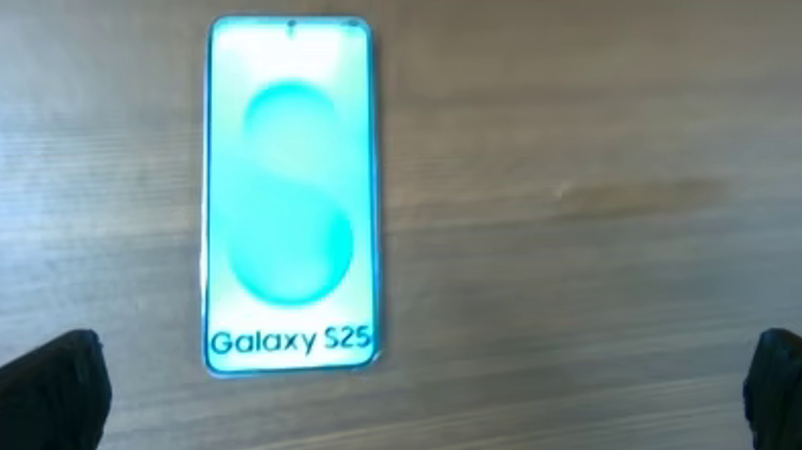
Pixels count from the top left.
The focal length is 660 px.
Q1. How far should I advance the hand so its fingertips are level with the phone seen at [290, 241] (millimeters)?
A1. 153 mm

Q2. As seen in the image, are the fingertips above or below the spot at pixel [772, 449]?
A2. above

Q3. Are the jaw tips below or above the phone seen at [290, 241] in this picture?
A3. below

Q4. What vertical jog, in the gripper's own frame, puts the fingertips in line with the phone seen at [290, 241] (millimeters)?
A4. 87 mm down

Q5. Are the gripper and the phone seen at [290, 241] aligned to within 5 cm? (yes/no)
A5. no

